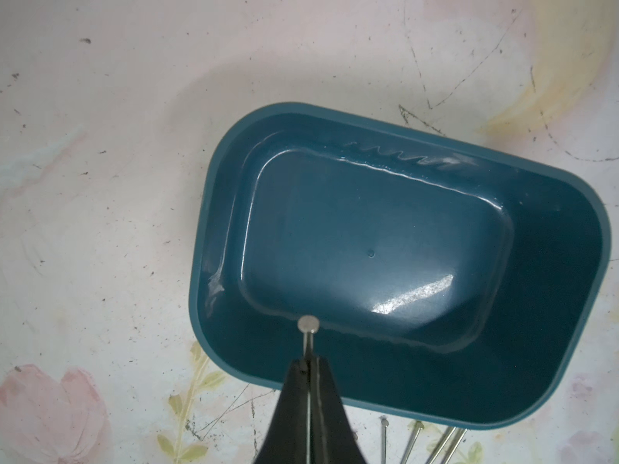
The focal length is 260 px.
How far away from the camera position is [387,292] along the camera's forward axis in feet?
0.74

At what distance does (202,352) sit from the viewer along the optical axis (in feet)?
0.79

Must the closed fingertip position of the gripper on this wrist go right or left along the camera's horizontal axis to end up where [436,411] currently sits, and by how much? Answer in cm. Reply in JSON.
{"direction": "right", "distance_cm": 8.6}

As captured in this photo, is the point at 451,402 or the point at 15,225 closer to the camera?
the point at 451,402

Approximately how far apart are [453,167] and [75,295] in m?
0.32

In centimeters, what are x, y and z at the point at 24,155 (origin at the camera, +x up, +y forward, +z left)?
(5.8, 20.8, 23.0)

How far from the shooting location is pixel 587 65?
0.647 feet

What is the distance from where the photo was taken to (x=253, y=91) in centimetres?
20.0

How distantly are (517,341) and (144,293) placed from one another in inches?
11.98

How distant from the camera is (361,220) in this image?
0.21 m

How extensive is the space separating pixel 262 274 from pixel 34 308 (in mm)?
207

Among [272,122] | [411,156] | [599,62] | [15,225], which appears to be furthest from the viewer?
[15,225]

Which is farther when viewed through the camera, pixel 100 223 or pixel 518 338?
pixel 100 223

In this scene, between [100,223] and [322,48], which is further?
[100,223]

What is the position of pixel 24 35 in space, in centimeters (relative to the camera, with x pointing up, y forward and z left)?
(13.9, 19.3, 21.5)

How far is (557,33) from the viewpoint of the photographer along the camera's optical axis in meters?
0.19

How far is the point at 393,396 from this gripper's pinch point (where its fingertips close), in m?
0.12

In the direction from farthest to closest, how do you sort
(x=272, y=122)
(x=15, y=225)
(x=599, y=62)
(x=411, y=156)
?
1. (x=15, y=225)
2. (x=599, y=62)
3. (x=411, y=156)
4. (x=272, y=122)

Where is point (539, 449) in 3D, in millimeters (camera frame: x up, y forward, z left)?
(-201, 259, -227)

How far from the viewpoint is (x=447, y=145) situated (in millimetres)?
143

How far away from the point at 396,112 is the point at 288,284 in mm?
158

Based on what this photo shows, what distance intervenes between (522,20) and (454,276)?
18.9 centimetres

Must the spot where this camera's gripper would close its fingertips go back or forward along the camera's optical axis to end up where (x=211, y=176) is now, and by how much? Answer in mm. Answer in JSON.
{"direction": "forward", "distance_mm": 49}

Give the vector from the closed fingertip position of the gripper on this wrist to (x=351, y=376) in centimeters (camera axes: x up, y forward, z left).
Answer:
(-4.8, 9.3, -3.0)

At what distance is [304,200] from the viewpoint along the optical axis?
21.1cm

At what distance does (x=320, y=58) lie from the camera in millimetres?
196
